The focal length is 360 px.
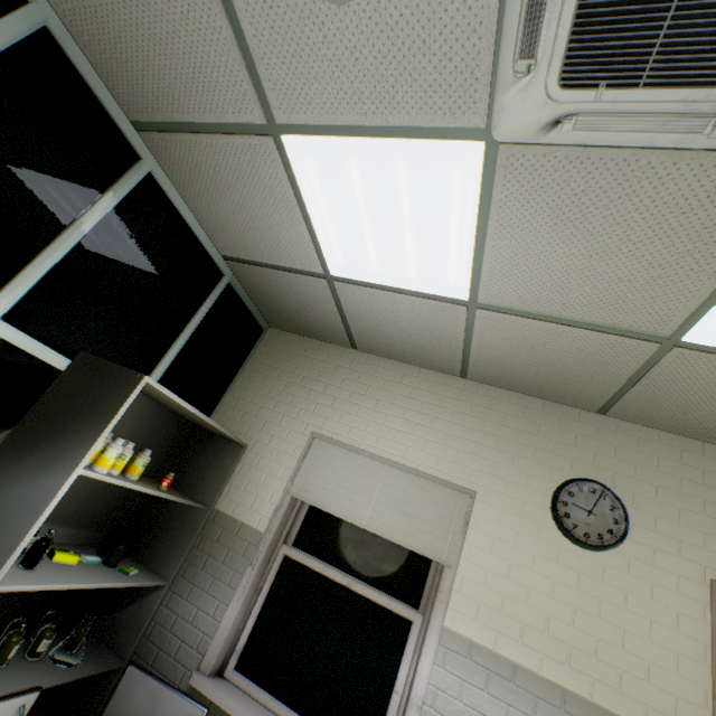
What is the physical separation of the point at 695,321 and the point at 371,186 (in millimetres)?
1664

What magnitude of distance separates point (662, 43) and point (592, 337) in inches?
55.0

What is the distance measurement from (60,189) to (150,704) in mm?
3017

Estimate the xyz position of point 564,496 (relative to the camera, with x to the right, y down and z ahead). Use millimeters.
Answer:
(1384, 926, 2400)

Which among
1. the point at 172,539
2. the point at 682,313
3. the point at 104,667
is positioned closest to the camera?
the point at 682,313

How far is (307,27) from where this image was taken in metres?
1.28

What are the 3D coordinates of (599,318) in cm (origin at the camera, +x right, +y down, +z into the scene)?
(127, -21, 188)

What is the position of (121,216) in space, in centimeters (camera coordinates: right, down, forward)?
(-142, -85, 215)

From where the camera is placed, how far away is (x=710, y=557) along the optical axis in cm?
214

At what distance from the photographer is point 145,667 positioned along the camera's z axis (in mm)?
2402

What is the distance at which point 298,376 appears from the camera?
3.36m

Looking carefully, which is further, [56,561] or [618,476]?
[618,476]

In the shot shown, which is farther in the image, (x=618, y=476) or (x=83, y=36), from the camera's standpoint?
(x=618, y=476)

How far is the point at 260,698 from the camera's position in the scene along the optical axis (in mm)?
2287

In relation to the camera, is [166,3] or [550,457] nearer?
[166,3]

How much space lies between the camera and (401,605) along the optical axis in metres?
2.40

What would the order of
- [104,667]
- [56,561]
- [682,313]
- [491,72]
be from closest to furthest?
1. [491,72]
2. [682,313]
3. [56,561]
4. [104,667]

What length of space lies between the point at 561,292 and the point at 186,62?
2.06 meters

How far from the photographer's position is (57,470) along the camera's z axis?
1688mm

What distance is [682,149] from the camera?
1.16 meters

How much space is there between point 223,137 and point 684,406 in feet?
10.1

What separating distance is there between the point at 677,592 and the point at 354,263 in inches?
108

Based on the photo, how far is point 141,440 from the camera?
258cm
